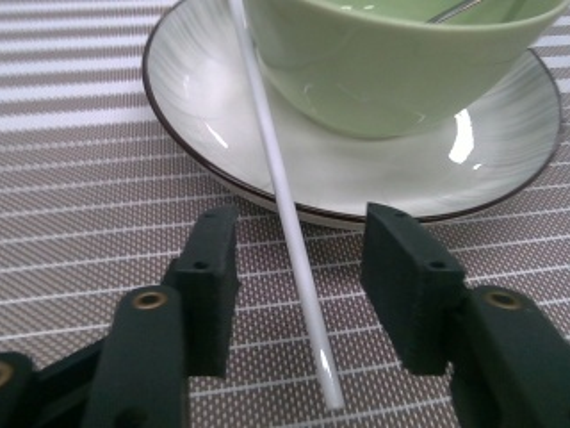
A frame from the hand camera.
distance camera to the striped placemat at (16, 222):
14.6 centimeters.
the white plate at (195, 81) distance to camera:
18.7 centimeters.
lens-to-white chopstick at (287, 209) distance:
11.5 centimeters.
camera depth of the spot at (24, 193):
15.4 centimeters.
